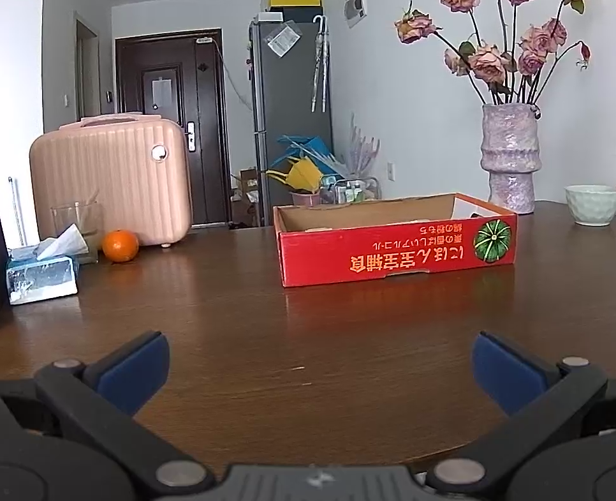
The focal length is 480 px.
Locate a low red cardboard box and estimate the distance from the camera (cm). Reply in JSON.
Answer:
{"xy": [397, 247], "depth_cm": 60.2}

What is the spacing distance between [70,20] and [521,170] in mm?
3556

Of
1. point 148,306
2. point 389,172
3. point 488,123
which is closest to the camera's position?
point 148,306

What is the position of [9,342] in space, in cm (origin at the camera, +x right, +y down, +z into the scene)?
(-33.2, 10.7, 44.9)

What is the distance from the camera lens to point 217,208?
5191 millimetres

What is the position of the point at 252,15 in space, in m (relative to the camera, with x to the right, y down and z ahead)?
(-0.629, -2.556, 4.751)

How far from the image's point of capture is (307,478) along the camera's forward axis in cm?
6.0

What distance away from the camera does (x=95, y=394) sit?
81 millimetres

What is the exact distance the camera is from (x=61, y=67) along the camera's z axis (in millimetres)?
2958

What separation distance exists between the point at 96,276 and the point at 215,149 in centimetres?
454.7

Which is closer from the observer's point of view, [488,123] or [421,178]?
[488,123]

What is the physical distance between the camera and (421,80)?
6.108ft

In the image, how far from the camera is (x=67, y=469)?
5.8 centimetres

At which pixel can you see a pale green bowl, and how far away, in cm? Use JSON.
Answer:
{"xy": [592, 204], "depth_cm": 78.0}

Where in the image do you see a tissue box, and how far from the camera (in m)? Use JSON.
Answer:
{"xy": [42, 277], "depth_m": 0.583}

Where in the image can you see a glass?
(75, 225)

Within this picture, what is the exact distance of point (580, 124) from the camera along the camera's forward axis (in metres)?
0.966

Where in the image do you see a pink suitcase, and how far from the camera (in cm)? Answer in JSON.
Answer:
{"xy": [112, 180], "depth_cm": 80.7}

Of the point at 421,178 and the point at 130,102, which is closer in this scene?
the point at 421,178

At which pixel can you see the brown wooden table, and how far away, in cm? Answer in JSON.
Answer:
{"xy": [262, 302], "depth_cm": 55.8}

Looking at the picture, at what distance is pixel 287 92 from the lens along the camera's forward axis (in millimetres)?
3374

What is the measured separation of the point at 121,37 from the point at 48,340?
5.056m

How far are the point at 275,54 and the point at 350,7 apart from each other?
0.852 metres
